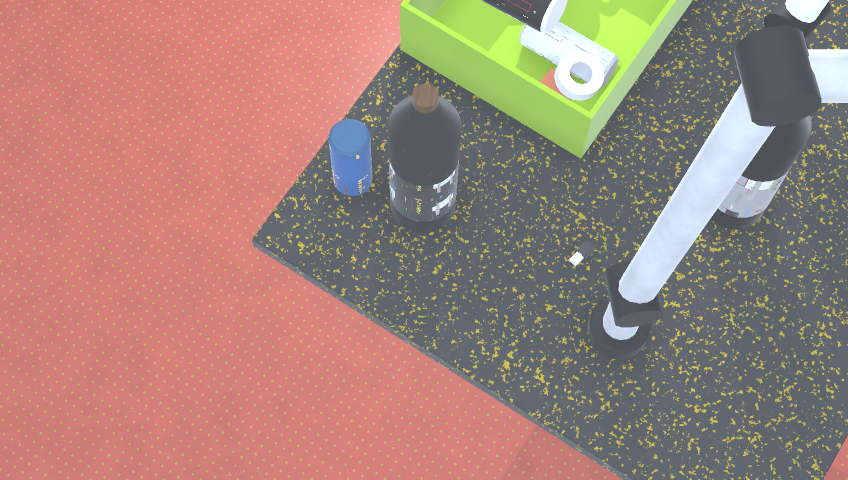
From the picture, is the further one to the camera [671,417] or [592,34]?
[592,34]

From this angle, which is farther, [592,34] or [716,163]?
[592,34]

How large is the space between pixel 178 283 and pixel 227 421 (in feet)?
0.942

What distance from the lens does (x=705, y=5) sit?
6.593 feet

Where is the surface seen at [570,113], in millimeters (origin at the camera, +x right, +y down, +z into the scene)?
(191, -165, 1828)

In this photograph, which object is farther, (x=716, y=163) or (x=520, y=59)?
(x=520, y=59)

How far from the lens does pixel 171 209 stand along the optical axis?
8.865 ft

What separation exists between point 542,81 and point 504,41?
106 millimetres

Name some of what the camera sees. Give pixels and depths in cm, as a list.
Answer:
- plug (582, 253): 185.0 cm
- bottle (423, 160): 166.1 cm

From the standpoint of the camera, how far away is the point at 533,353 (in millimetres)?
1813

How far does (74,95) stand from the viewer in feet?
9.157

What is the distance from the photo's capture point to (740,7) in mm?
2009

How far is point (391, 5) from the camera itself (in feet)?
9.435

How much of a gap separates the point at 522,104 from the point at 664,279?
0.402m

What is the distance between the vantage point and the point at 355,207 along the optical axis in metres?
1.887

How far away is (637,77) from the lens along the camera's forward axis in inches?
77.12

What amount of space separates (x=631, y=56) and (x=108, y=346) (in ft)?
4.022

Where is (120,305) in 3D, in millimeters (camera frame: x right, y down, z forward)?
(-570, 123, 2628)
